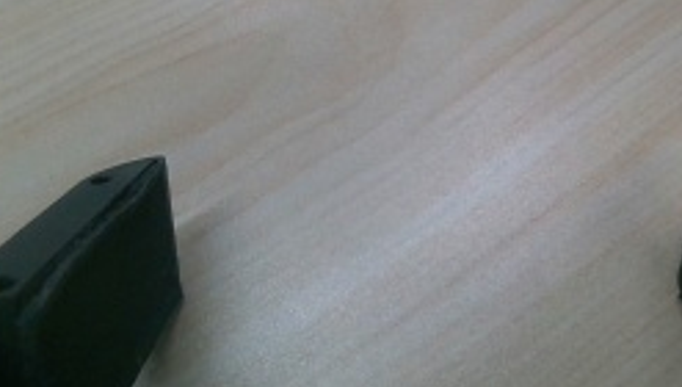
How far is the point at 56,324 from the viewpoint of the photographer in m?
0.072

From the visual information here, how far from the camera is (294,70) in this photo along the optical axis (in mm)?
157

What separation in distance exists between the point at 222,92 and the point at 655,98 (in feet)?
0.376

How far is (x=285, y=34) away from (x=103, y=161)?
57mm

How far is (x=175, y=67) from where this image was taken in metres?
0.158

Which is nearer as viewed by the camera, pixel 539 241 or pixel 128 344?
pixel 128 344

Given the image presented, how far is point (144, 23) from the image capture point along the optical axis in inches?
6.41

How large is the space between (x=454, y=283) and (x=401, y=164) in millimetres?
31

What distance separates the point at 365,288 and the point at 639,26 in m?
0.108

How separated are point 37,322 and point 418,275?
0.283 feet

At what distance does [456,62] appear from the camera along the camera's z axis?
15.8 cm

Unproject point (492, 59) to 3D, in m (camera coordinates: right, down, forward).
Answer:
(0.041, -0.036, 0.159)

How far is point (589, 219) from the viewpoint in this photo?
0.466ft

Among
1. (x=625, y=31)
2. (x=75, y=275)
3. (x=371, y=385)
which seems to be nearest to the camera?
(x=75, y=275)

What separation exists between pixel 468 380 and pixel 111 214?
0.082 m

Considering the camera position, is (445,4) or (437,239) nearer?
(437,239)

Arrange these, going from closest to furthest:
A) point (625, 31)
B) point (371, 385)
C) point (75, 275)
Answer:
1. point (75, 275)
2. point (371, 385)
3. point (625, 31)

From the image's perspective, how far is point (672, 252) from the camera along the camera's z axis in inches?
5.48

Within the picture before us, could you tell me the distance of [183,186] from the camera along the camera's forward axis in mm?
146

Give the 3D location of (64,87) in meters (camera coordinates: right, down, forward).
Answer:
(-0.071, -0.028, 0.155)

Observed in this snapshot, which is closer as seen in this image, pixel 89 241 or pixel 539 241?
pixel 89 241

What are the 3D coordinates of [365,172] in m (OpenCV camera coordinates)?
(0.006, -0.005, 0.147)

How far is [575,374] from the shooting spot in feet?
0.424
